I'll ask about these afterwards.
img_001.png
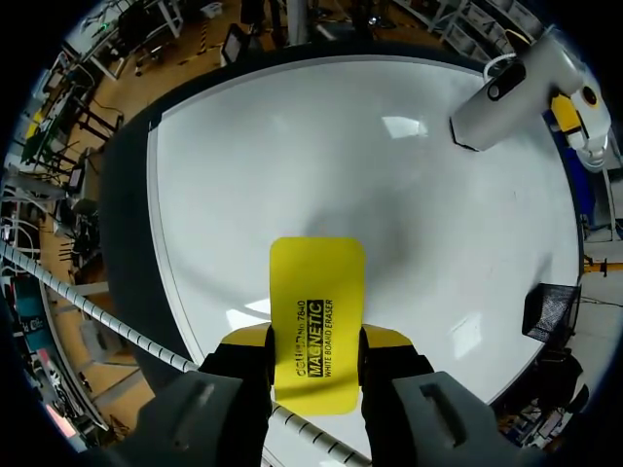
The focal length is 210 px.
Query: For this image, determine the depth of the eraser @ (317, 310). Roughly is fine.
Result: 4 inches
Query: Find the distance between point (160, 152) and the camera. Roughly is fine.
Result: 7 inches
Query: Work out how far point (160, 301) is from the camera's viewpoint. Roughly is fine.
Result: 6 inches
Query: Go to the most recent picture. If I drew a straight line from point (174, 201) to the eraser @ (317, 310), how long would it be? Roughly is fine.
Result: 7 inches
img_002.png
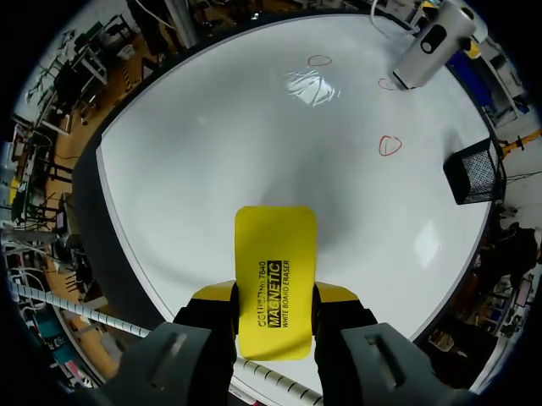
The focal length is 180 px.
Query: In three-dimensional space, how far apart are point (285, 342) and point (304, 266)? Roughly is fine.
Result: 2 inches
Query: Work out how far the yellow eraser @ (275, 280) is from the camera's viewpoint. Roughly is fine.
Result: 4 inches
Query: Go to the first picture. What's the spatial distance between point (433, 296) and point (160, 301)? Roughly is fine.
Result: 11 inches
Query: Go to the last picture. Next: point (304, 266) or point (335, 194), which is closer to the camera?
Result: Point (304, 266)
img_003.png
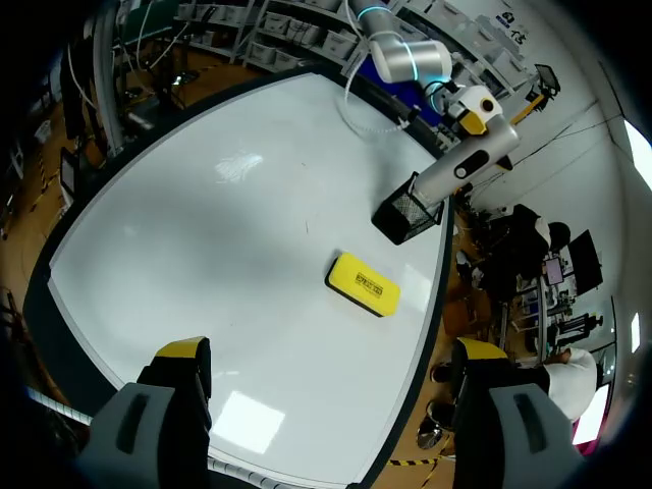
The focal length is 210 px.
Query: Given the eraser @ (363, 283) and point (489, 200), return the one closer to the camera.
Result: The eraser @ (363, 283)
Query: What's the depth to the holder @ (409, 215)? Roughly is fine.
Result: 13 inches
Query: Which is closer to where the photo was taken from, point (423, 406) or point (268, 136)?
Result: Point (268, 136)
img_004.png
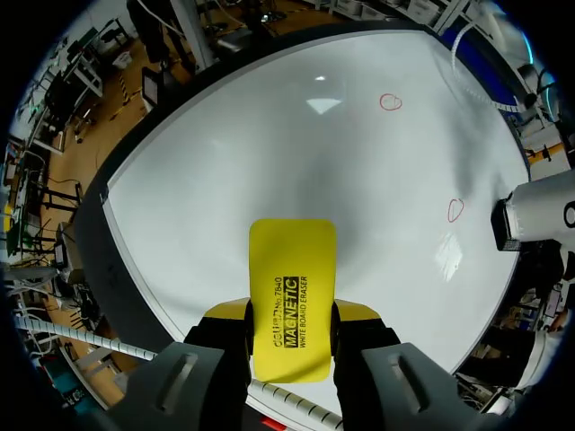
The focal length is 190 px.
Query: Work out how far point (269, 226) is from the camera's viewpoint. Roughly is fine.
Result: 4 inches
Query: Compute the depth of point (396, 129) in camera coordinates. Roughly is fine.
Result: 7 inches
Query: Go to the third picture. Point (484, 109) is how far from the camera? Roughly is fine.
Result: 9 inches
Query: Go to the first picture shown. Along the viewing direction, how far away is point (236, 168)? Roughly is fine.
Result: 7 inches
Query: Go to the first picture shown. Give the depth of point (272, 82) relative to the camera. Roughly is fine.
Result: 7 inches
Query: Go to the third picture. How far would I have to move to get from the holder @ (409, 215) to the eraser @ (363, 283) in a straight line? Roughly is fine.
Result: 5 inches
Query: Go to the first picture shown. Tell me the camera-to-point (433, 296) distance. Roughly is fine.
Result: 7 inches
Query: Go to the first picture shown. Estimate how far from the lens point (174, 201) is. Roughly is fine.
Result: 7 inches
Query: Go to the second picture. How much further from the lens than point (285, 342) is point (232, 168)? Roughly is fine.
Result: 4 inches
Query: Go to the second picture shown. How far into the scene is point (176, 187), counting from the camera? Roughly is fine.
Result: 7 inches
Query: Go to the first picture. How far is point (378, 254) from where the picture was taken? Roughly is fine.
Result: 7 inches
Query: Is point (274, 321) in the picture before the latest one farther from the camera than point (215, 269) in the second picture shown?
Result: Yes
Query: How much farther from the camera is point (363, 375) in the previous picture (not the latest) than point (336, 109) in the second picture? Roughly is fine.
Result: 3 inches
